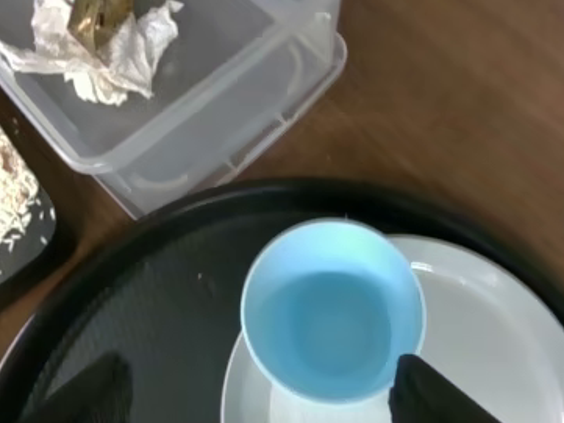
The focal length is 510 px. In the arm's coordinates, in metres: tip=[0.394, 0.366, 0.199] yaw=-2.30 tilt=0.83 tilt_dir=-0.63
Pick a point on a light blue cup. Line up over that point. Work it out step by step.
Light blue cup: pixel (333, 309)
Spot straight below the gripper: (290, 393)
Error right in the picture ≈ 0.021 m
Error up in the picture ≈ 0.040 m
Picture right, in the arm's axes = (cos(yaw), sin(yaw)) = (cos(-2.30), sin(-2.30)) = (-0.666, -0.746)
Picture up, in the arm's axes = (-sin(yaw), cos(yaw)) = (0.746, -0.666)
Move = error right × picture right + error up × picture up = 0.021 × (-0.666, -0.746) + 0.040 × (0.746, -0.666) = (0.016, -0.042) m
Target = tip + move = (0.394, 0.366) + (0.016, -0.042) = (0.410, 0.324) m
Length of the move = √(0.016² + (-0.042)²) = 0.045 m
Lined up already (within 0.02 m)? 0.045 ≥ 0.02, so no
